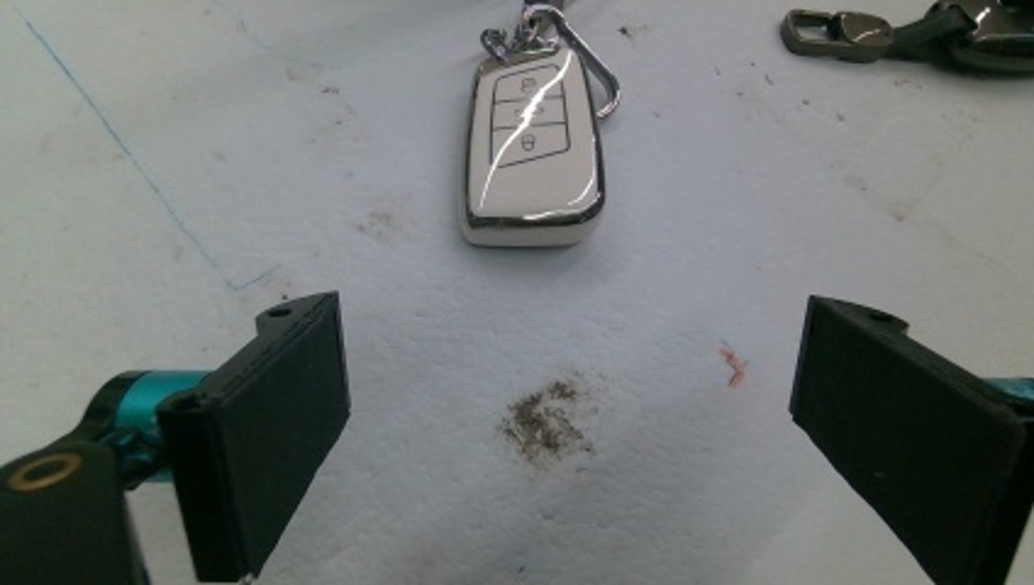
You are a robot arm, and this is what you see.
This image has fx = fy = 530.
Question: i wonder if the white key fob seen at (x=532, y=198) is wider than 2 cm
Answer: Yes.

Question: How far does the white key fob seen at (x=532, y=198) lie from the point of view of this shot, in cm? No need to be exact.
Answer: 15

